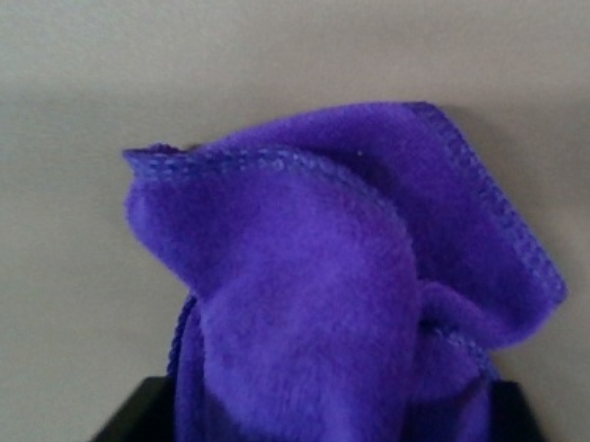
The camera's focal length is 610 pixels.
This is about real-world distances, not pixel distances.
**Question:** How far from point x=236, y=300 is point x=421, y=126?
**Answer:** 2.3 in.

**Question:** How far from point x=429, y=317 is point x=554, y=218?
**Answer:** 1.8 in.

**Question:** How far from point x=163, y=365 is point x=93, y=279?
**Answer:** 1.3 in.

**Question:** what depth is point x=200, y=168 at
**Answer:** 5.4 in.

